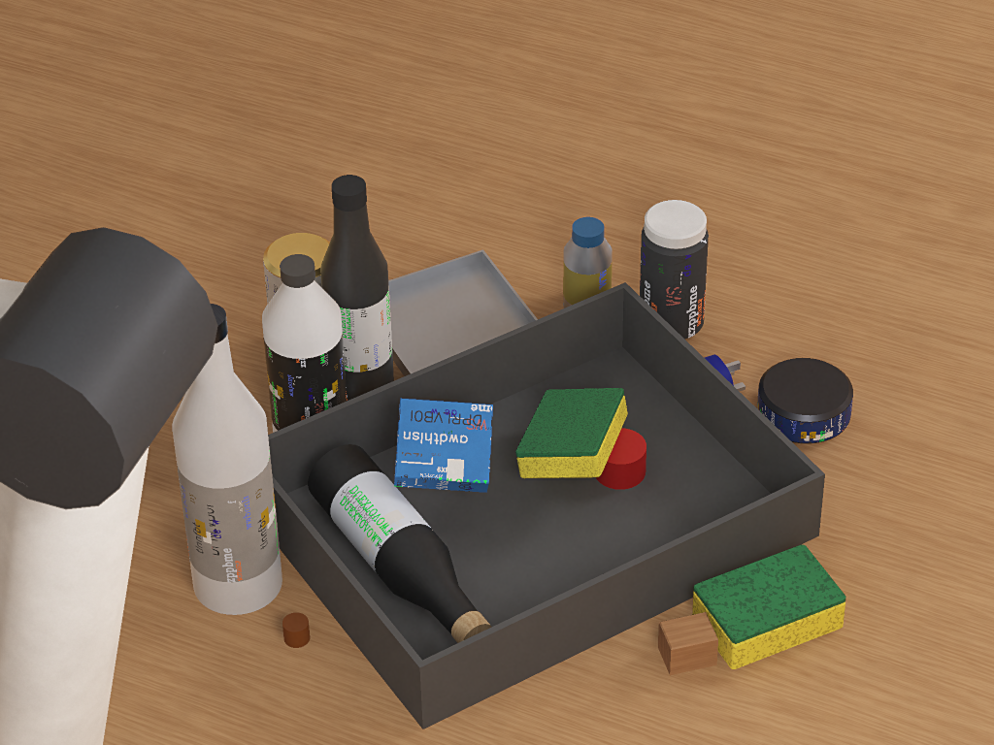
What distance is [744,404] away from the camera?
7.500ft

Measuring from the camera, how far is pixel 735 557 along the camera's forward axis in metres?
2.22

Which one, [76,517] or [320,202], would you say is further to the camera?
[320,202]

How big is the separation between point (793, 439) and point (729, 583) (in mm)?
219

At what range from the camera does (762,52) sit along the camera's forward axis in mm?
2802

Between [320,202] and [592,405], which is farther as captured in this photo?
[320,202]

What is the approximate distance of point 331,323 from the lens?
227.5 cm

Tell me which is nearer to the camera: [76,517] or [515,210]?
[76,517]

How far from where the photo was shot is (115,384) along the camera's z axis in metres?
1.41

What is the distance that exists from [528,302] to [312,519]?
34.9 cm

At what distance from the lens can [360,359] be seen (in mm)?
2364

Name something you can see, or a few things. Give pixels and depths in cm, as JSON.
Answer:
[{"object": "can", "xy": [806, 400], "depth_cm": 234.6}, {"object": "sponge", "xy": [770, 605], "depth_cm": 215.8}]

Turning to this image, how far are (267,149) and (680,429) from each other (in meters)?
0.58

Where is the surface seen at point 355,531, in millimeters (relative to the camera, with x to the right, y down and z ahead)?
(-120, 134, 2219)

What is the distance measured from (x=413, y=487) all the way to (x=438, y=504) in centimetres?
5.8

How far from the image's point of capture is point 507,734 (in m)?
2.11

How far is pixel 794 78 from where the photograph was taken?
9.079ft

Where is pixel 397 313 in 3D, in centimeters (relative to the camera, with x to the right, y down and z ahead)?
(-9.4, -5.6, 249.0)
